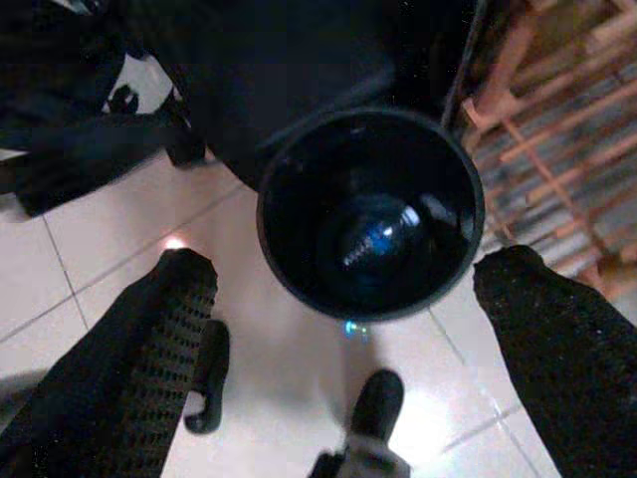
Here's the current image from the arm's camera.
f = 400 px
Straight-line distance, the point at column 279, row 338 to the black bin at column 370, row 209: 25.2 centimeters.
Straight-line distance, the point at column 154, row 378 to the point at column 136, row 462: 1.3 centimeters.
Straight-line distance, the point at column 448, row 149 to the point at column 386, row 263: 23.7 centimeters.
